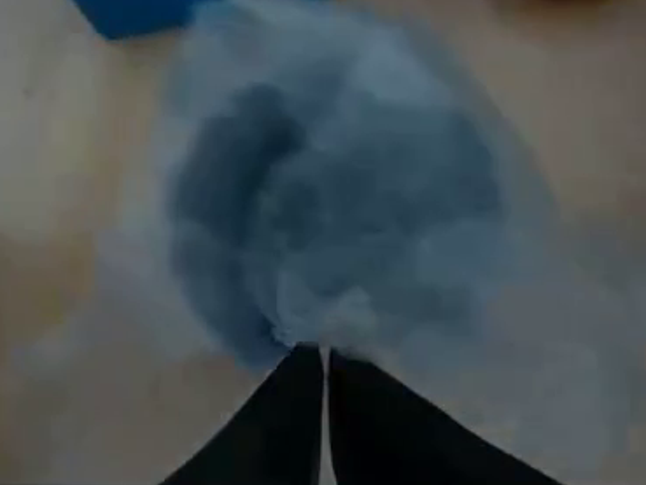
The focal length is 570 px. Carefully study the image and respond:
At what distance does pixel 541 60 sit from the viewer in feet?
0.84

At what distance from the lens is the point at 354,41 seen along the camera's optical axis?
15.3 centimetres

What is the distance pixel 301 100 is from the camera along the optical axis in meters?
0.16

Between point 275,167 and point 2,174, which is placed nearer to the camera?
point 275,167

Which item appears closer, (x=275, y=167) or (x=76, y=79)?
(x=275, y=167)

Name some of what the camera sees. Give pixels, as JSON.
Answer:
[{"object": "bubble wrap", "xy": [351, 212]}]

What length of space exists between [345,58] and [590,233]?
0.14 m

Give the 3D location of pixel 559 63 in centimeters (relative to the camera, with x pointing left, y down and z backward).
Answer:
(-10.0, -7.6, -25.6)

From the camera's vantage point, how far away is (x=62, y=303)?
0.25 meters

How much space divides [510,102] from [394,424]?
212mm

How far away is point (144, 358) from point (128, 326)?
16mm

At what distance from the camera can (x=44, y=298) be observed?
0.828 feet

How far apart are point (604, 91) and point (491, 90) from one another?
46 mm

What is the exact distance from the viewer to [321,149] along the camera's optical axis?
0.528ft

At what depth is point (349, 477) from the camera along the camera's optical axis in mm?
85

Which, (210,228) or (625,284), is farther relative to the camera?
(625,284)

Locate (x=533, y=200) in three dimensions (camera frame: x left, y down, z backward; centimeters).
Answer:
(-8.6, -1.7, -24.6)

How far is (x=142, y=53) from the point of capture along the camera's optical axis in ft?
0.89
